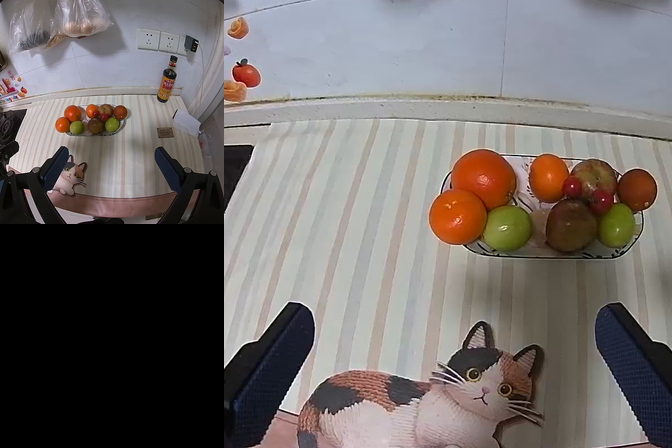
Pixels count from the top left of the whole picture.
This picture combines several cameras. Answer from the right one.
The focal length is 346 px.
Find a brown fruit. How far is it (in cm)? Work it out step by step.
Pixel: (571, 225)
Edge pixels: (571, 200), (571, 253)
Size in the image = 253 - 200 = 53 px
Physical size ≈ 6.2 cm
Depth = focal length * physical size / size in the image = 346 * 6.2 / 53 = 40.5 cm
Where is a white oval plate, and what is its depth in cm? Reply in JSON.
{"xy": [540, 254], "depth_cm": 41.8}
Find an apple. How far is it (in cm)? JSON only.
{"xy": [596, 175], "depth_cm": 40.7}
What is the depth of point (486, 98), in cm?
52.8
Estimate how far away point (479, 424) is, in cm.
31.6
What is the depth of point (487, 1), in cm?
38.7
